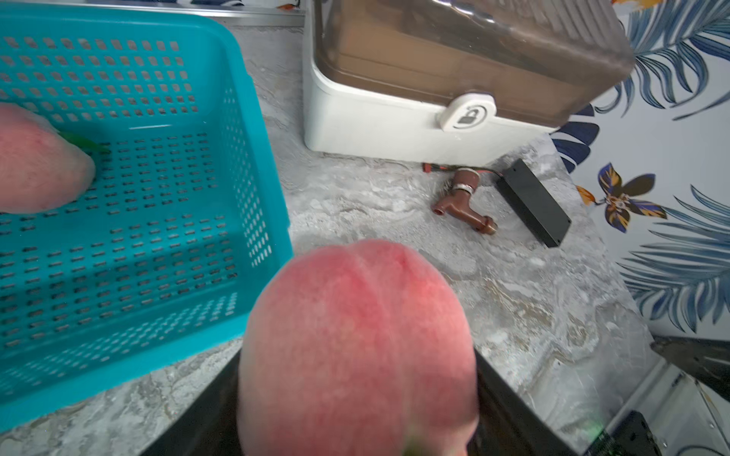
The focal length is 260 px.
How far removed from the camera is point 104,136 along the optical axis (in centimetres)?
26.9

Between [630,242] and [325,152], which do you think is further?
[630,242]

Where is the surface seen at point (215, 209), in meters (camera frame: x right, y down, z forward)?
(-0.160, -0.007, 0.285)

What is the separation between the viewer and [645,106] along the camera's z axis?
18.36 inches

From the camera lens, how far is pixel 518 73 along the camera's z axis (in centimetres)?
24.6

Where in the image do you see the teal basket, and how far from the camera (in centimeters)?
[252,158], 21.7 centimeters

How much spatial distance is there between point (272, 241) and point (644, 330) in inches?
27.42

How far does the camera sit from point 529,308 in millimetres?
402

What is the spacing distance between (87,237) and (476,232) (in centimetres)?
47.3

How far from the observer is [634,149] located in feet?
1.610

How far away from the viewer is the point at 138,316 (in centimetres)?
23.7

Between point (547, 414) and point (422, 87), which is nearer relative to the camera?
point (422, 87)

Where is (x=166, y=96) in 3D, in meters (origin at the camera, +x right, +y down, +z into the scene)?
(-0.205, -0.119, 0.271)

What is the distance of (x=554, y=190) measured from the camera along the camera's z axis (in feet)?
1.654

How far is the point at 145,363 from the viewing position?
15.7cm

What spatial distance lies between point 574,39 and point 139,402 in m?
0.498

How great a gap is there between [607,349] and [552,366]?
13.9cm

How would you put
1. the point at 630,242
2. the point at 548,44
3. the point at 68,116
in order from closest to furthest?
the point at 548,44 → the point at 68,116 → the point at 630,242
